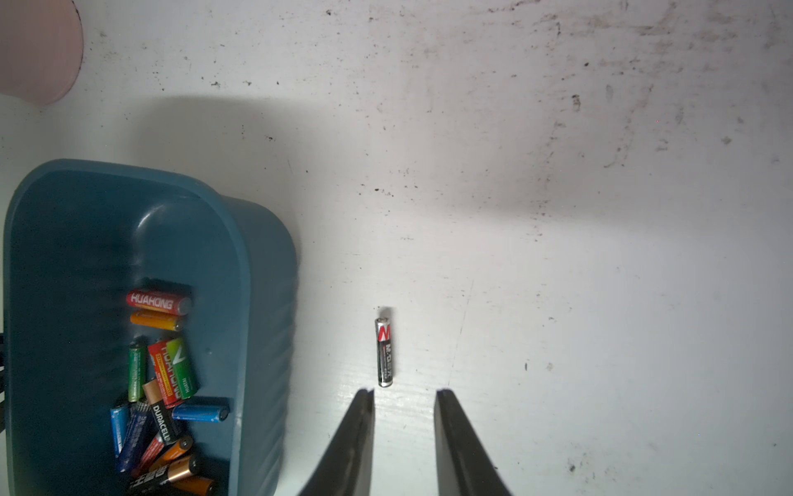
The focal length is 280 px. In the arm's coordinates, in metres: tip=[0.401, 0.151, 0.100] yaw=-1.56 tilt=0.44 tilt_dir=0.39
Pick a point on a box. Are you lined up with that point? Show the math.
Box: pixel (257, 300)
Going straight down, the gripper lands at: (422, 320)
Error right in the picture ~ -0.079 m
Error up in the picture ~ 0.023 m
Picture right, in the arm's axes = (cos(yaw), sin(yaw)) = (cos(-1.56), sin(-1.56)) = (0.011, -1.000)
Picture up, in the arm's axes = (-sin(yaw), cos(yaw)) = (1.000, 0.011)
Move = error right * picture right + error up * picture up = -0.079 * (0.011, -1.000) + 0.023 * (1.000, 0.011) = (0.022, 0.079) m
Goal = tip + move = (0.401, 0.151) + (0.022, 0.079) = (0.423, 0.230) m
Length of the move = sqrt(0.022**2 + 0.079**2) = 0.082 m
Lined up (within 0.02 m)? 0.082 >= 0.02, so no
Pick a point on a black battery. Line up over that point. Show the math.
Black battery: pixel (385, 351)
Going straight down, the gripper lands at: (422, 320)
Error right in the picture ~ -0.023 m
Error up in the picture ~ -0.019 m
Picture right, in the arm's axes = (cos(yaw), sin(yaw)) = (cos(-1.56), sin(-1.56)) = (0.011, -1.000)
Picture up, in the arm's axes = (-sin(yaw), cos(yaw)) = (1.000, 0.011)
Move = error right * picture right + error up * picture up = -0.023 * (0.011, -1.000) + (-0.019) * (1.000, 0.011) = (-0.019, 0.023) m
Goal = tip + move = (0.401, 0.151) + (-0.019, 0.023) = (0.382, 0.174) m
Length of the move = sqrt((-0.019)**2 + 0.023**2) = 0.030 m
Lined up to begin with (within 0.02 m)? 0.030 >= 0.02, so no
